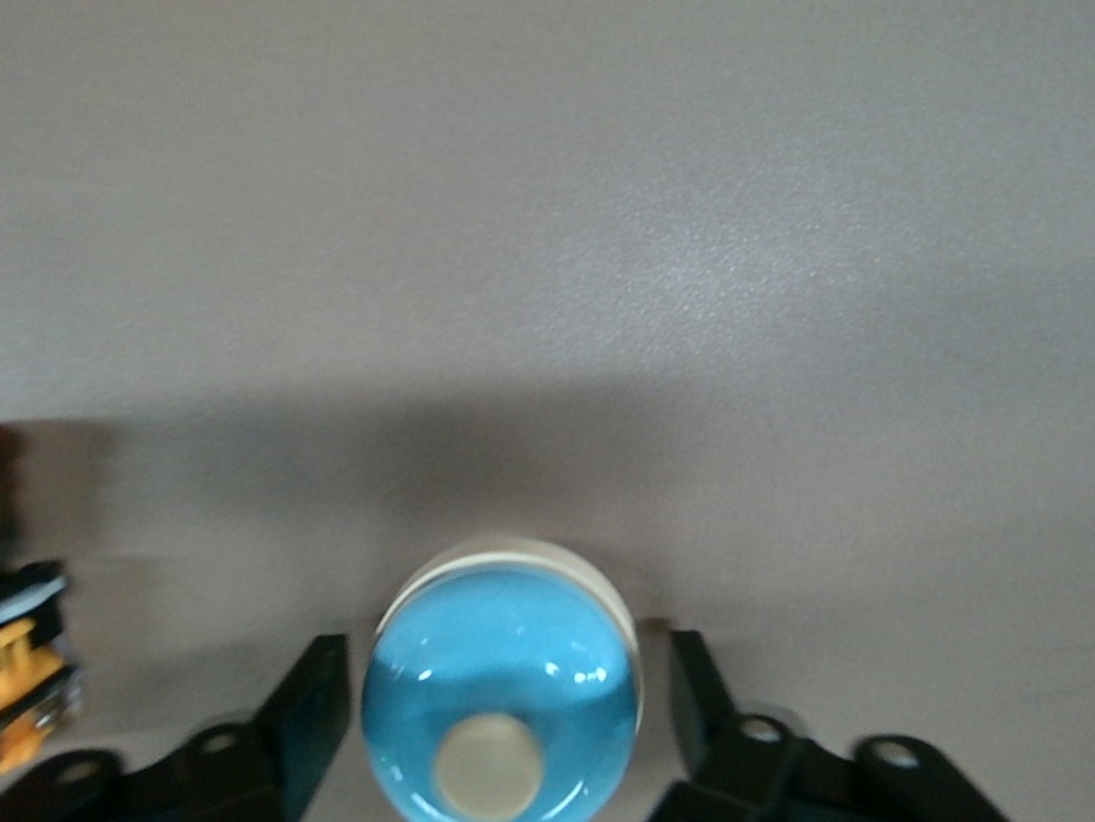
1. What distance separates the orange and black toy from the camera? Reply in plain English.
The camera depth at the orange and black toy is 15.4 centimeters.
